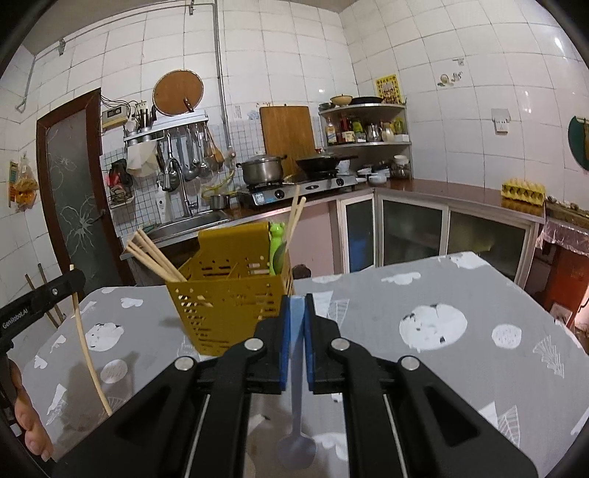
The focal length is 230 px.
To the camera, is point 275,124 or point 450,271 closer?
point 450,271

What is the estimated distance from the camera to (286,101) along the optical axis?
157.7 cm

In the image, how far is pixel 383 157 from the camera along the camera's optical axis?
6.028 ft

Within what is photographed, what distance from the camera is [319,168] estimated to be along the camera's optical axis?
55.82 inches

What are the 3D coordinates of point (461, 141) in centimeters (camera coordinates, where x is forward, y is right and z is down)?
(119.0, 120.4, -72.6)

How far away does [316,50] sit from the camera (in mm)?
1545

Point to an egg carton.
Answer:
(523, 191)

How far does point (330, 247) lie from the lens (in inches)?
57.27

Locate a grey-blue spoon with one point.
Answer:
(297, 434)

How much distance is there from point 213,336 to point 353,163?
6.394 ft

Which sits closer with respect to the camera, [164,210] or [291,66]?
[164,210]

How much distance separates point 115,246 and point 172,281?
1512mm

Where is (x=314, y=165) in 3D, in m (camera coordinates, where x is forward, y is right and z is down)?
(1.405, 0.125, -0.492)

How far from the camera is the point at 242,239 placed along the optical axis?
0.30 m

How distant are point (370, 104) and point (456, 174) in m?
0.85

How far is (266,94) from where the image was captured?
4.871ft

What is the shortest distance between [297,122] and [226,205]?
891 mm

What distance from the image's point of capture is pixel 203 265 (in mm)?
317

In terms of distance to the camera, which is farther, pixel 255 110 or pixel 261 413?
pixel 255 110
